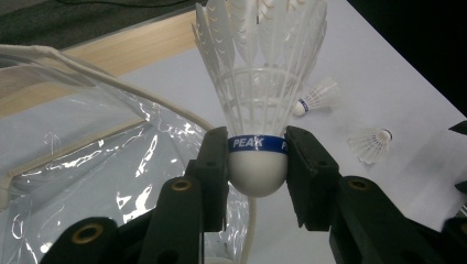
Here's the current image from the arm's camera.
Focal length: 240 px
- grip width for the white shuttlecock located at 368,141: 7 cm.
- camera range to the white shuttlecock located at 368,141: 43 cm.
